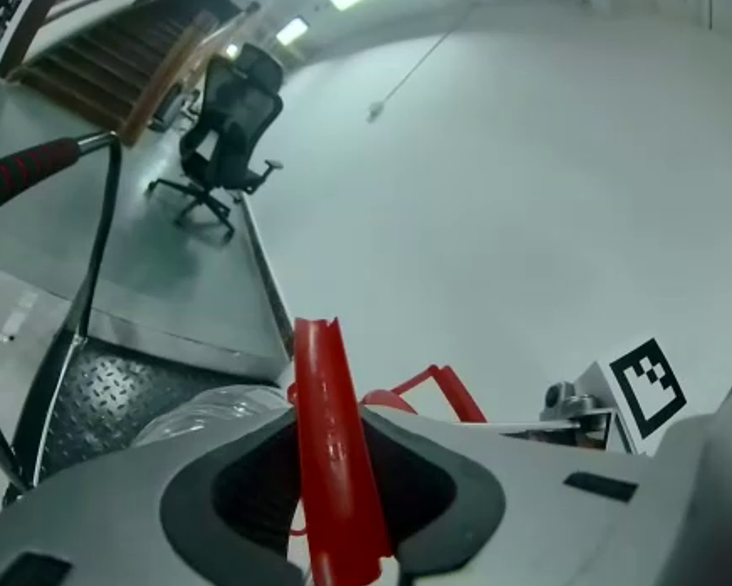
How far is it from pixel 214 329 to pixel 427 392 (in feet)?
2.645

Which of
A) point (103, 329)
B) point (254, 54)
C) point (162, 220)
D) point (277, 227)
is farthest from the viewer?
point (277, 227)

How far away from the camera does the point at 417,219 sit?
39.61 inches

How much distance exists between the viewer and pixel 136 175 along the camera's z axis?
1192mm

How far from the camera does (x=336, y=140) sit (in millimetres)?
1622

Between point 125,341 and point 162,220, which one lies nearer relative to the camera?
point 125,341

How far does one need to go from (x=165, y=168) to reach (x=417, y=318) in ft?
7.513

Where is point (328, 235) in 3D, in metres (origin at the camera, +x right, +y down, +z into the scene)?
(-0.193, -0.300, 1.300)

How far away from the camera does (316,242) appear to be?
4.384ft

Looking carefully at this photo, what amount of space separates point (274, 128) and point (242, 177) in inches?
76.41

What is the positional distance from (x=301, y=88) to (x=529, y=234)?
11.458 feet

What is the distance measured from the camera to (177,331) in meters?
0.727

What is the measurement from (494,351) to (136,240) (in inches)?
57.66

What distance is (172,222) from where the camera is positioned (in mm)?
1184

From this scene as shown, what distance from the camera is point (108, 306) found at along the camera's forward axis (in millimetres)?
547

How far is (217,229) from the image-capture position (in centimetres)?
156.3

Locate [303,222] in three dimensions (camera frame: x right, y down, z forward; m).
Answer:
(-0.377, -0.435, 1.487)

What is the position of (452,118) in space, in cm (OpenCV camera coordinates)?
(44.2, -82.3, 107.6)

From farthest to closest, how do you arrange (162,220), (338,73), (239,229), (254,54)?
(338,73), (239,229), (162,220), (254,54)

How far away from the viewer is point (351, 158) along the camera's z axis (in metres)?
1.436

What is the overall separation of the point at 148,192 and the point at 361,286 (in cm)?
148.7

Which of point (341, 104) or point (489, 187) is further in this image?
point (341, 104)

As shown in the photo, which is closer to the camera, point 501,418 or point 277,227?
point 501,418
